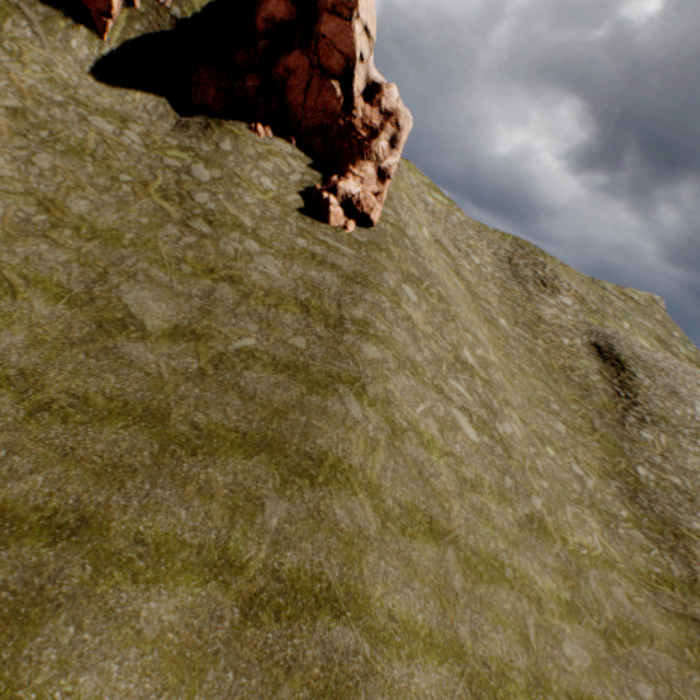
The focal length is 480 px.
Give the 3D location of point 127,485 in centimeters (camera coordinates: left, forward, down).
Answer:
(496, 1082, 306)

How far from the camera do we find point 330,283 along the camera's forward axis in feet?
62.4

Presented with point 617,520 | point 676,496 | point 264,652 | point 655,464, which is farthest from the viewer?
point 655,464

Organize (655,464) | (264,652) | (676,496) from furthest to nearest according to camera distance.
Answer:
(655,464), (676,496), (264,652)

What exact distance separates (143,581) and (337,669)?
4.40 m

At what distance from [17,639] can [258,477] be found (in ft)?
17.7

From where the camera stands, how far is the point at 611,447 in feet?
84.8

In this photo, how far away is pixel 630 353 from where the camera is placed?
119 feet

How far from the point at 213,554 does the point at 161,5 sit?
25.2m

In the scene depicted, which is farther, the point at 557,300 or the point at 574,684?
the point at 557,300

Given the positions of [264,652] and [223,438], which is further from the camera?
[223,438]

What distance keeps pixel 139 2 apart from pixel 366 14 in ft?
34.0

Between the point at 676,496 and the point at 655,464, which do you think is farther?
the point at 655,464

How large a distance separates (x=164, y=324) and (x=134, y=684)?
9369mm

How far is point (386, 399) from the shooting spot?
52.1ft

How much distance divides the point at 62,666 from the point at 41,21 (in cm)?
2391

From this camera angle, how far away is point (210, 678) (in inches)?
351

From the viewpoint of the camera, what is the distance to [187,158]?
20.8 meters

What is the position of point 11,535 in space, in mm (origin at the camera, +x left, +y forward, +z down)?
(6572, 9441, 3628)

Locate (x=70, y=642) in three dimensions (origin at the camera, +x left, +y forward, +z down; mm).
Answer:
(4903, 8360, 5147)

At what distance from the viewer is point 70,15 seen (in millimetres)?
21524

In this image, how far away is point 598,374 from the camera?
106ft

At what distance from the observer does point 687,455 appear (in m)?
27.6
